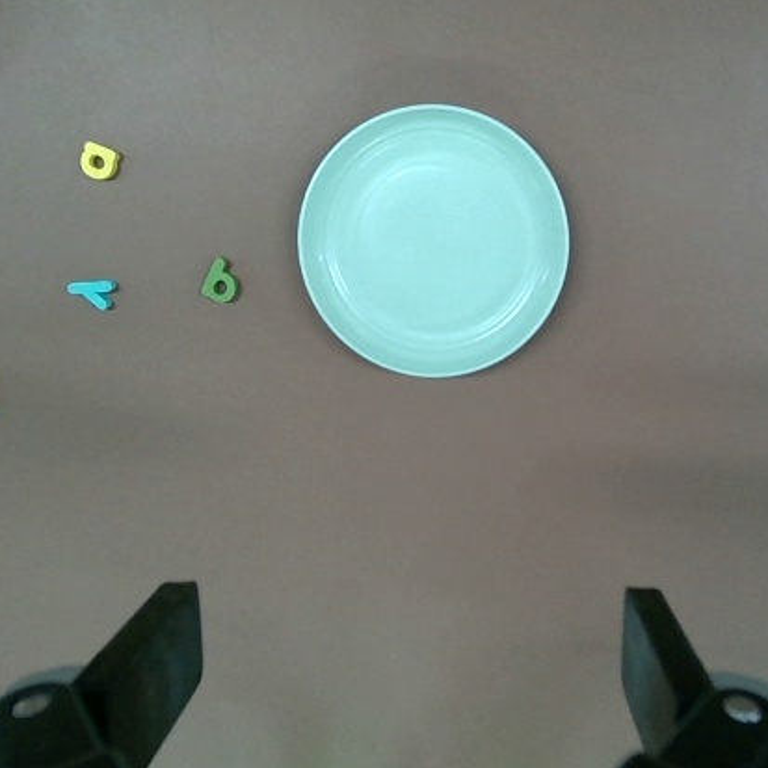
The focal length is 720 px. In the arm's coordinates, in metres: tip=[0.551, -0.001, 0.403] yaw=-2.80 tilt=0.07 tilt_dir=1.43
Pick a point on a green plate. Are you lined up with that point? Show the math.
Green plate: pixel (434, 238)
Spot straight below the gripper: (464, 324)
Offset right in the picture ≈ -0.022 m
Offset up in the picture ≈ 0.066 m
Picture right, in the arm's axes = (cos(yaw), sin(yaw)) = (cos(-2.80), sin(-2.80)) = (-0.942, -0.335)
Picture up, in the arm's axes = (-sin(yaw), cos(yaw)) = (0.335, -0.942)
Move = offset right * picture right + offset up * picture up = -0.022 * (-0.942, -0.335) + 0.066 * (0.335, -0.942) = (0.043, -0.055) m
New position = tip + move = (0.551, -0.001) + (0.043, -0.055) = (0.594, -0.056) m
Distance to move = sqrt(0.043^2 + (-0.055)^2) = 0.070 m
Lined up (within 0.02 m)? 0.070 >= 0.02, so no
